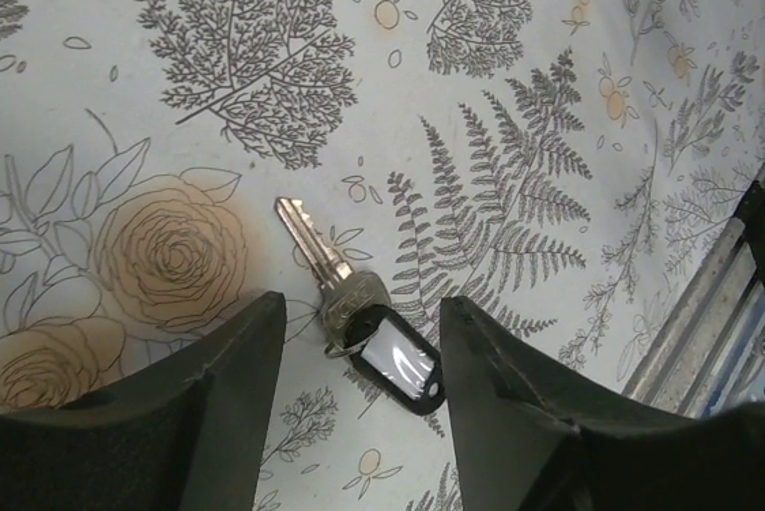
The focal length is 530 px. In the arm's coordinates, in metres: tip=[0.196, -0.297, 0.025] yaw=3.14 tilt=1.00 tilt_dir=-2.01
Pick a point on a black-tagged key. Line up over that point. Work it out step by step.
Black-tagged key: at (368, 329)
Going straight down, the gripper lands at: (335, 301)
Gap right in the image ≈ 0.010 m
Gap up in the image ≈ -0.010 m
Image right, in the arm's axes = (cos(yaw), sin(yaw)) = (cos(3.14), sin(3.14)) = (-1.000, 0.002)
Image up, in the arm's axes = (-sin(yaw), cos(yaw)) = (-0.002, -1.000)
Move = gap right · image right + gap up · image up = 0.010 · (-1.000, 0.002) + (-0.010) · (-0.002, -1.000) = (-0.010, 0.010) m
New position = tip + move = (0.196, -0.297) + (-0.010, 0.010) = (0.186, -0.287) m
Length of the move = √((-0.010)² + 0.010²) = 0.014 m
Lined up before the move (within 0.02 m)? 0.014 < 0.02, so yes
